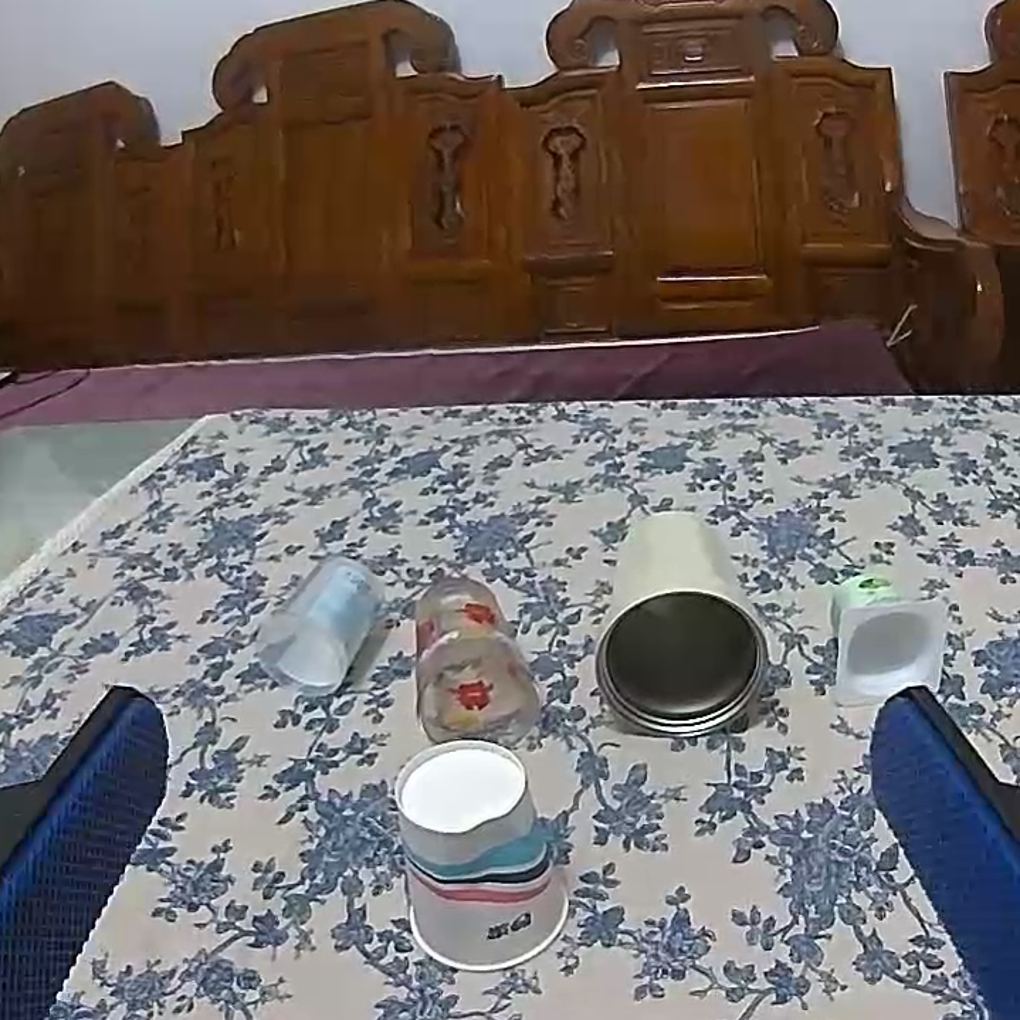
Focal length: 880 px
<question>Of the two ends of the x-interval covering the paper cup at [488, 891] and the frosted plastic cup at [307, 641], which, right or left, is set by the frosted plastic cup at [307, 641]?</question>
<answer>left</answer>
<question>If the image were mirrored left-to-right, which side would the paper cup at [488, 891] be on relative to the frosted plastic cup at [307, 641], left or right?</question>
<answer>left</answer>
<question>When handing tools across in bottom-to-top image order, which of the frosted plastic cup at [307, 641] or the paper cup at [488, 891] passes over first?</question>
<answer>the paper cup</answer>
